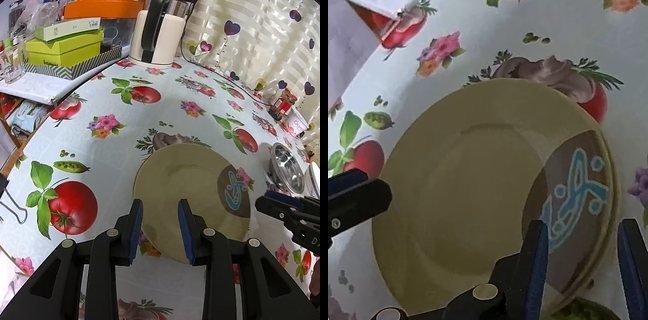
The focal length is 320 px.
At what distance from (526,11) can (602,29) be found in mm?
80

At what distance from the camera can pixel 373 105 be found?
317 mm

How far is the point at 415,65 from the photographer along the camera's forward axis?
1.019 ft

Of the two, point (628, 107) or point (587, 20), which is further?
point (587, 20)

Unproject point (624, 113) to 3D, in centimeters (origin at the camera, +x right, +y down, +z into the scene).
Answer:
(8.3, -2.9, 18.3)

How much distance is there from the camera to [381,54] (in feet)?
1.169

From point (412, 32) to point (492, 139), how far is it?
22.1 cm

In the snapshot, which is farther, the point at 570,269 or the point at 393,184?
the point at 393,184

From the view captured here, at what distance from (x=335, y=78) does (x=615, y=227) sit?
3.756 ft

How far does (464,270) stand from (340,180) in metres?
0.092

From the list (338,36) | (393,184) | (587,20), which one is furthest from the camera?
(338,36)

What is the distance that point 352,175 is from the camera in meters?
0.191

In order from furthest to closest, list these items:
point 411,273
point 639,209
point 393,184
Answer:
point 393,184
point 411,273
point 639,209

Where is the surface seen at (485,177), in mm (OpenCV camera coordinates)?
(-2, 10, 189)

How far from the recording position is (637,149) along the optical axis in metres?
0.170

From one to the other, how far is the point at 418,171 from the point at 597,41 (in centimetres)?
15.7

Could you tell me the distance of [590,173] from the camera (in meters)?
0.145

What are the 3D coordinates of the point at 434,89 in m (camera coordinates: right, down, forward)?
(-0.048, -0.059, 0.277)

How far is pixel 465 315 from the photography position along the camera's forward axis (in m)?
0.074

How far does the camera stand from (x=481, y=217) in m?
0.182

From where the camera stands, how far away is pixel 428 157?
213 mm

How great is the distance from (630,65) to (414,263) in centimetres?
18.9

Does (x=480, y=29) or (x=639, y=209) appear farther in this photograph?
(x=480, y=29)
